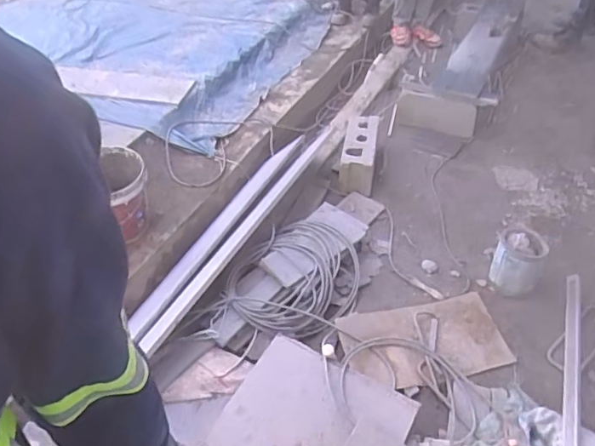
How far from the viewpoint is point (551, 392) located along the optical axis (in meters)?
1.544

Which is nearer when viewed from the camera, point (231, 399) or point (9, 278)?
point (9, 278)

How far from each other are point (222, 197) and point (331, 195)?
491mm

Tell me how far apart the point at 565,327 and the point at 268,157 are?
1.411 metres

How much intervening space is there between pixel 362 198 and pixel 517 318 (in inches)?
29.34

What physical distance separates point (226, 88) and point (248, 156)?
1.394ft

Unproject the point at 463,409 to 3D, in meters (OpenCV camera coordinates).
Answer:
(0.485, 0.545, 1.538)

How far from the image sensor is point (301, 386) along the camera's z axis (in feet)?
4.937

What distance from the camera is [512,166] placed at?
7.372ft

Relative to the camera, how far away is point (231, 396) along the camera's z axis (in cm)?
157.3

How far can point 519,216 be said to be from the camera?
2.061 m

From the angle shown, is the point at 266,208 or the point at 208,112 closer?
the point at 266,208

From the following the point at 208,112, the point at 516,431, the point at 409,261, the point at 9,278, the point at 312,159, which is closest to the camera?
the point at 9,278

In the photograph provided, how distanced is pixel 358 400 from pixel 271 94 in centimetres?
177.2

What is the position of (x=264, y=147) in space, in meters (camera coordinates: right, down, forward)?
(-0.162, -0.367, 2.543)

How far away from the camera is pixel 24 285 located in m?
0.177

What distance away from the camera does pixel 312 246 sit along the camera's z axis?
1.905m

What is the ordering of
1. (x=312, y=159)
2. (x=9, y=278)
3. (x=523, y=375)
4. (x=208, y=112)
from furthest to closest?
(x=208, y=112) → (x=312, y=159) → (x=523, y=375) → (x=9, y=278)

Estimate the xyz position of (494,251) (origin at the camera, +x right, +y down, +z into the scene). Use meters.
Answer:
(0.729, 0.105, 1.942)

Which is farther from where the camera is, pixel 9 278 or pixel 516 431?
pixel 516 431

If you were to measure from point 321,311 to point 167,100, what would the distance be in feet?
4.446

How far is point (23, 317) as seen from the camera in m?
0.182

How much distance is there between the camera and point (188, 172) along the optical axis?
8.299ft
